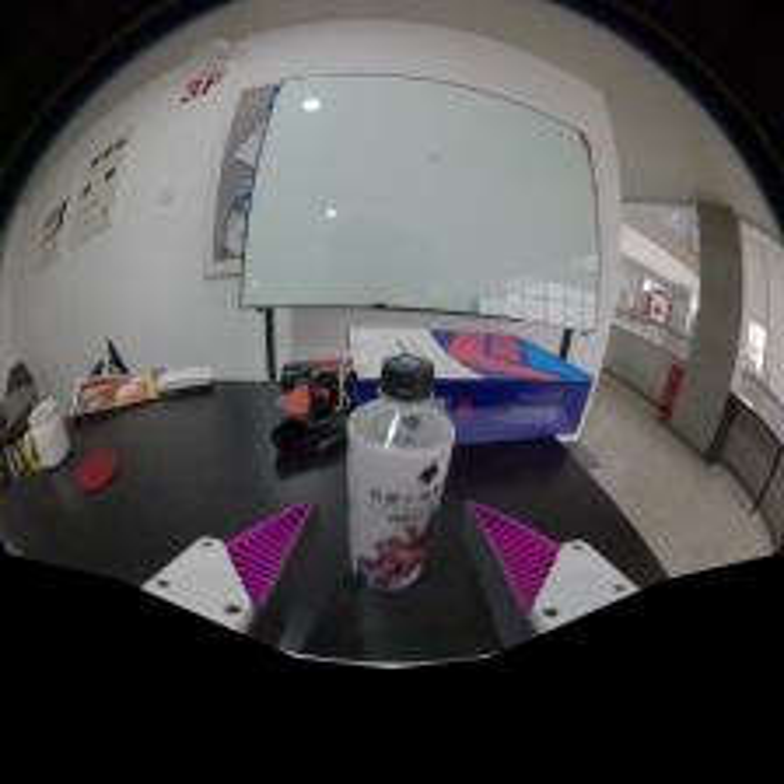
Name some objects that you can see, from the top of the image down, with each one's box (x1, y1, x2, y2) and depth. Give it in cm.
- whiteboard: [242, 77, 598, 332]; 74.5 cm
- blue cardboard box: [350, 329, 592, 444]; 42.1 cm
- plastic bottle: [346, 354, 455, 588]; 16.4 cm
- black and red device: [273, 360, 357, 452]; 47.5 cm

